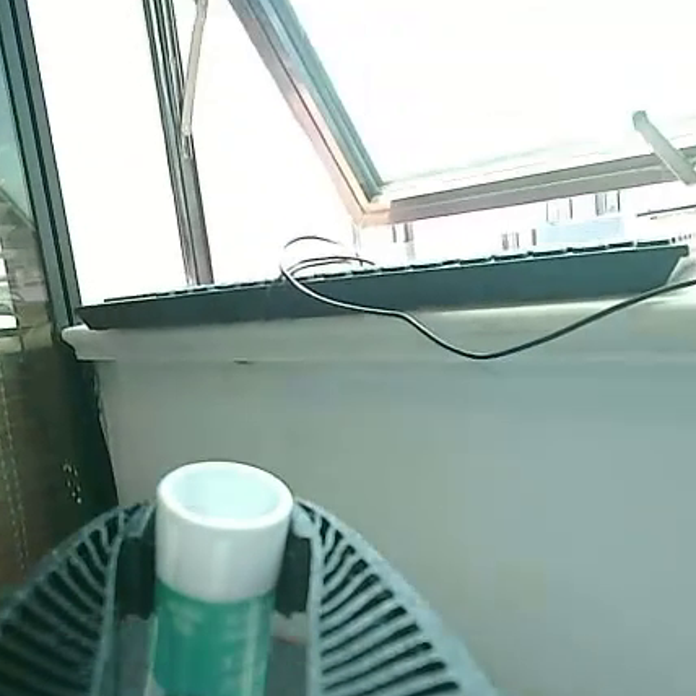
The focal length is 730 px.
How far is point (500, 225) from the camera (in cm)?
79.4
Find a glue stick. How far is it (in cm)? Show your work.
Location: (210, 638)
Edges: (155, 611), (270, 618)
Apparent span = sqrt((270 - 155)^2 + (618 - 611)^2) = 115 px
Actual span: about 1.8 cm
Depth = focal length * actual span / apparent span = 730 * 1.8 / 115 = 11.4 cm
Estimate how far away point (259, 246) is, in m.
0.78
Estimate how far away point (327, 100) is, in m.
0.79
